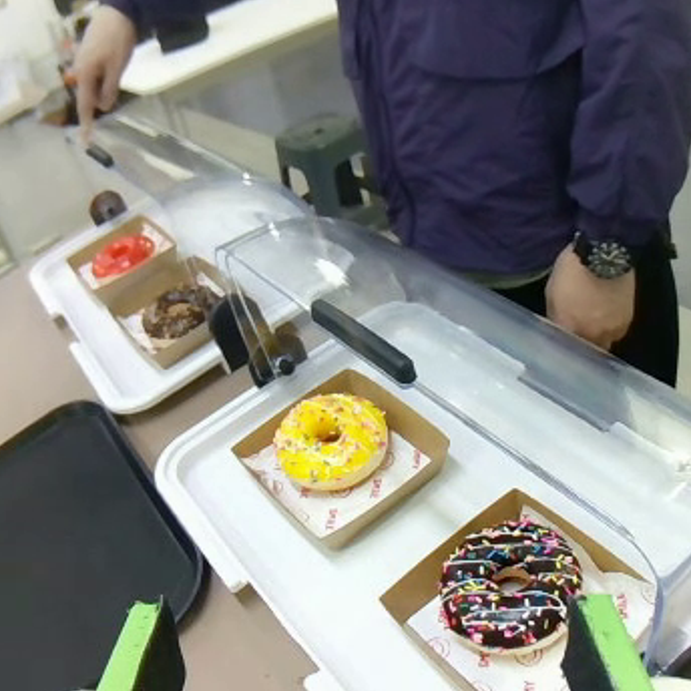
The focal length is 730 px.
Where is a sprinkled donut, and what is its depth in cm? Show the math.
Position in the image: (527, 551)
Endpoints: (441, 593), (581, 577)
Span in the image = √((581 - 441)² + (593 - 577)²) = 141 px
True span ≈ 9.1 cm
Distance = focal length × true span / span in the image = 730 × 9.1 / 141 = 47.1 cm
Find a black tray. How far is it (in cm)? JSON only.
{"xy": [41, 545], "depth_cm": 60.6}
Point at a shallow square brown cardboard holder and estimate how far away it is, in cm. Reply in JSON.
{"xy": [406, 420], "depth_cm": 60.4}
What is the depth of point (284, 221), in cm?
61.4
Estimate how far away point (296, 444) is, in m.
0.59
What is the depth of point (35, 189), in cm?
336.3
